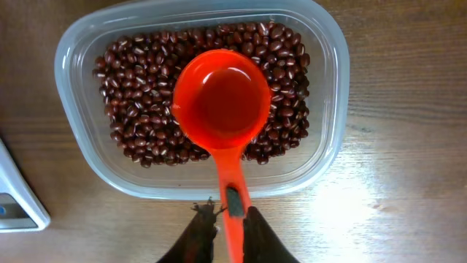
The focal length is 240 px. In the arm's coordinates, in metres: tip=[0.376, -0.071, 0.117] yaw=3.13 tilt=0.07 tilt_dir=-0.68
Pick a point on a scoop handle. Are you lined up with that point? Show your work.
Scoop handle: pixel (229, 172)
Spot straight below the gripper: (236, 157)
Offset right in the image ~ -0.004 m
Offset up in the image ~ -0.008 m
Image right, in the arm's axes = (cos(yaw), sin(yaw)) = (cos(3.13), sin(3.13)) = (-1.000, 0.012)
Image up, in the arm's axes = (-sin(yaw), cos(yaw)) = (-0.012, -1.000)
Move = offset right * image right + offset up * image up = -0.004 * (-1.000, 0.012) + (-0.008) * (-0.012, -1.000) = (0.004, 0.008) m
Target = tip + move = (0.376, -0.071) + (0.004, 0.008) = (0.380, -0.063) m
Length of the move = sqrt(0.004**2 + 0.008**2) = 0.009 m
Lined up (within 0.02 m)? 0.009 < 0.02, so yes
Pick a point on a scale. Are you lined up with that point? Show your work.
Scale: pixel (25, 218)
Spot straight below the gripper: (236, 157)
Offset right in the image ~ -0.234 m
Offset up in the image ~ -0.119 m
Image right, in the arm's axes = (cos(yaw), sin(yaw)) = (cos(3.13), sin(3.13)) = (-1.000, 0.012)
Image up, in the arm's axes = (-sin(yaw), cos(yaw)) = (-0.012, -1.000)
Move = offset right * image right + offset up * image up = -0.234 * (-1.000, 0.012) + (-0.119) * (-0.012, -1.000) = (0.235, 0.116) m
Target = tip + move = (0.376, -0.071) + (0.235, 0.116) = (0.611, 0.045) m
Length of the move = sqrt(0.235**2 + 0.116**2) = 0.262 m
Lined up (within 0.02 m)? 0.262 >= 0.02, so no
